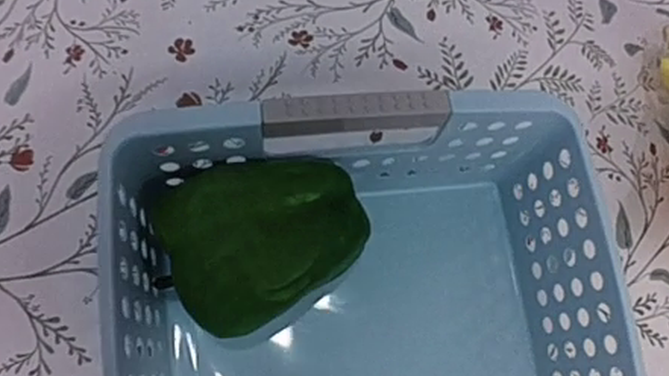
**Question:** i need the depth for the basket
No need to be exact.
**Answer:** 20 centimeters.

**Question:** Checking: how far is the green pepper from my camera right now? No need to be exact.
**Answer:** 20 centimeters.

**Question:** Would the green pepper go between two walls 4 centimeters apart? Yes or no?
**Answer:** No.

